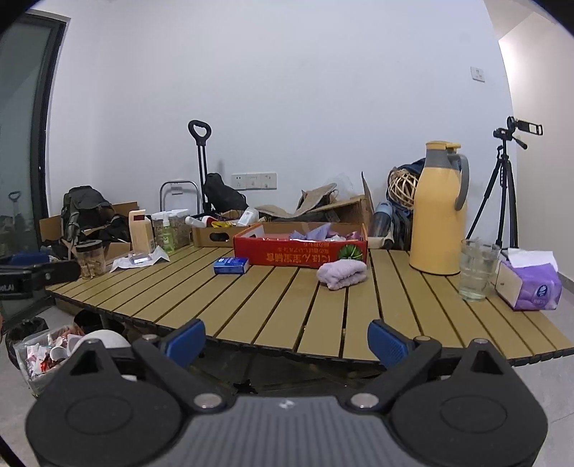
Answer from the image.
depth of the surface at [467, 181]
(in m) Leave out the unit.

0.449

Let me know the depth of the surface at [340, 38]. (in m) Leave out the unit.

1.045

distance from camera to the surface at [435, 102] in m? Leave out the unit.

1.041

